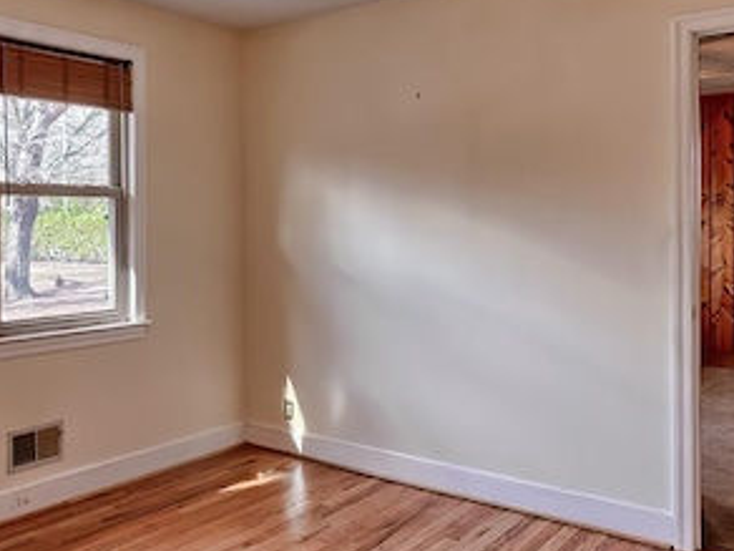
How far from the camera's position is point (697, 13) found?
327cm

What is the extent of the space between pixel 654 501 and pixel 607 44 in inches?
76.2

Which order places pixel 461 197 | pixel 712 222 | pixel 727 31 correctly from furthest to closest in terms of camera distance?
1. pixel 712 222
2. pixel 461 197
3. pixel 727 31

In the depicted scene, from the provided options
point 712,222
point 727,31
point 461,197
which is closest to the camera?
point 727,31

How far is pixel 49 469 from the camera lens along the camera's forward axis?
3.63 metres

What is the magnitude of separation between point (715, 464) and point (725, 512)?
0.81 meters

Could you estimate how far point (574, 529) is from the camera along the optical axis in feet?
12.0

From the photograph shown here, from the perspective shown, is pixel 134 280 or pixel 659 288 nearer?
pixel 659 288

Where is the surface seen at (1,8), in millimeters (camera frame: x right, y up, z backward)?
(-1671, 1214, -3270)

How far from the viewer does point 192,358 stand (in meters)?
4.41

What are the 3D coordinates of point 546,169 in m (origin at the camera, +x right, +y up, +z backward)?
(0.80, 0.49, -3.67)

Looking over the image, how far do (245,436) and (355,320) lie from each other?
3.62 ft

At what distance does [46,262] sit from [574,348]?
8.18 feet

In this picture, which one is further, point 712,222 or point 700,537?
point 712,222

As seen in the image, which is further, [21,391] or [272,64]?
[272,64]

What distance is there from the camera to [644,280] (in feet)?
11.4

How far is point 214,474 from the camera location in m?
4.19

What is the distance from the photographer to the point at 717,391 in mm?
6746

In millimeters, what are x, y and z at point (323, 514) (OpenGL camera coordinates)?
(-222, -1080, -3692)

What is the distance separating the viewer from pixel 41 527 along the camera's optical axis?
3397 mm

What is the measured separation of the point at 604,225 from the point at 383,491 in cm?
168

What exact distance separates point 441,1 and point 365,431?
7.49 ft

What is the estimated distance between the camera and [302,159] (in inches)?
175
